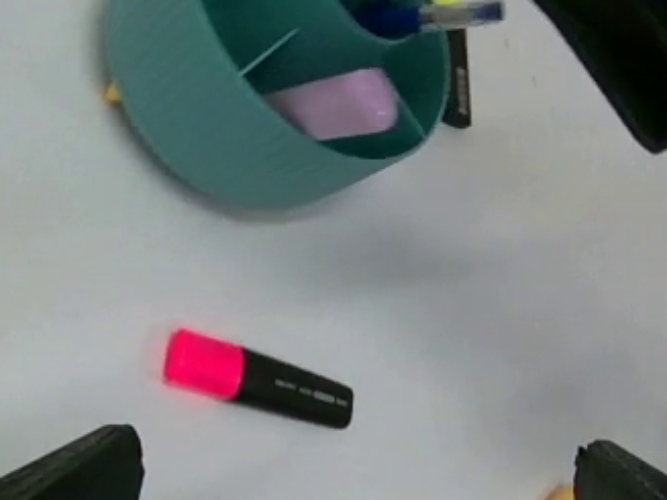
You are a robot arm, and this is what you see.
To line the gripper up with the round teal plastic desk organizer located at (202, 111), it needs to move seven centimetres left.
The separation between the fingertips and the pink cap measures twenty-three centimetres.
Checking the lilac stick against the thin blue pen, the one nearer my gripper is the lilac stick.
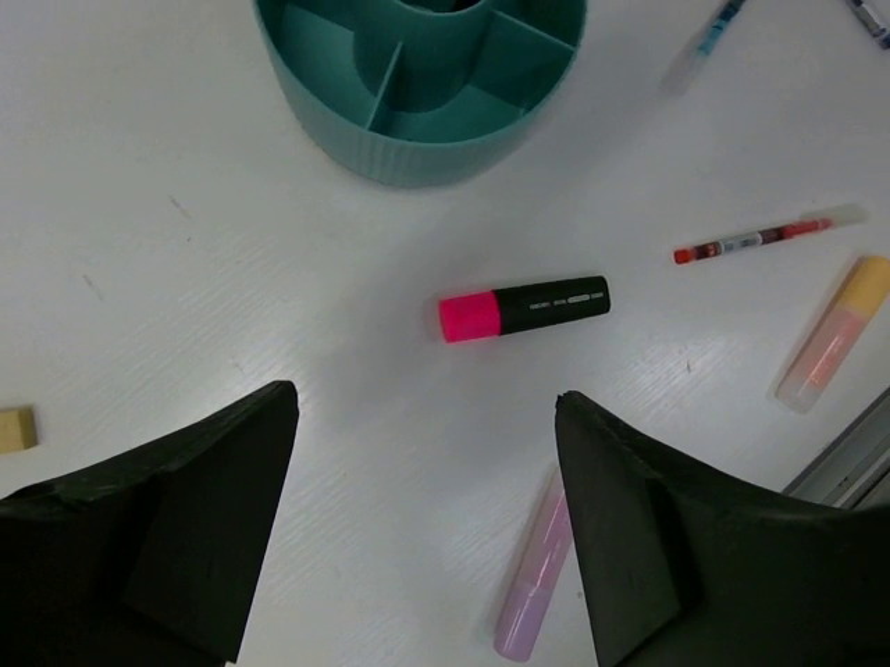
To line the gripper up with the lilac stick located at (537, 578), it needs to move six centimetres right.
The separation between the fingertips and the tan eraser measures twenty-six centimetres.
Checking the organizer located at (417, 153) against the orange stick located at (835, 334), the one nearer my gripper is the organizer.
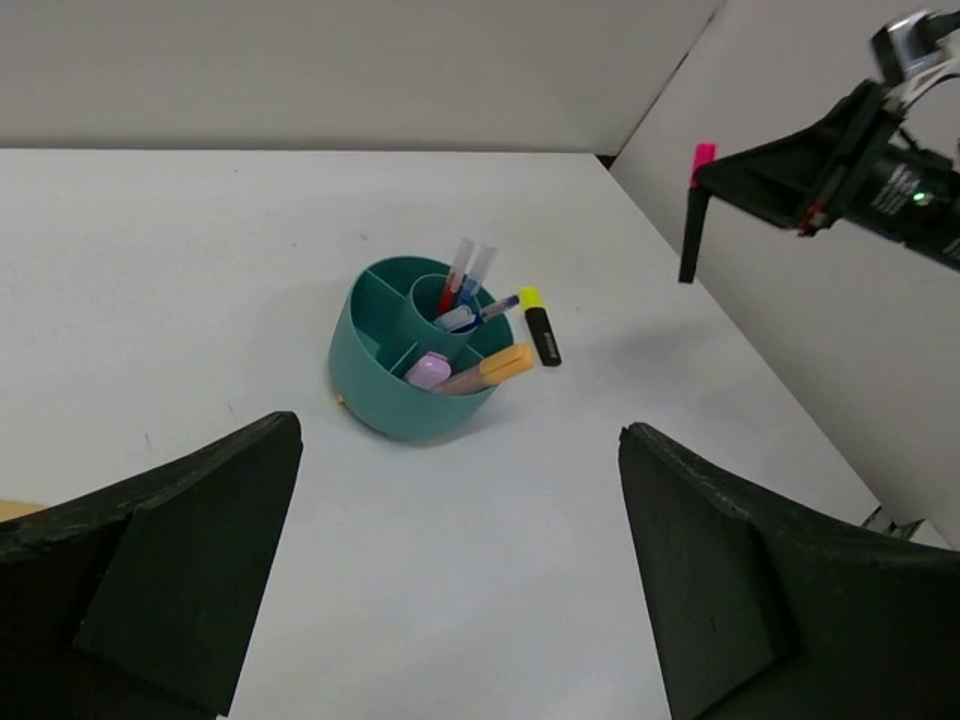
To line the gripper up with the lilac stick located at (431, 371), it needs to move three centimetres left.
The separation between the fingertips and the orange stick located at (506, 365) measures thirty-two centimetres.
